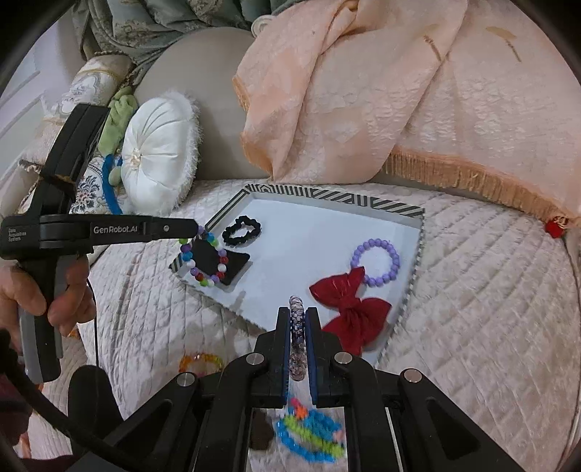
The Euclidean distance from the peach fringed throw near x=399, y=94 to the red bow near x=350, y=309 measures 0.306 metres.
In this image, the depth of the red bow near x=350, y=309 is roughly 0.217 metres.
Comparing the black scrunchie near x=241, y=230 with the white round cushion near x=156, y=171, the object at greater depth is the white round cushion.
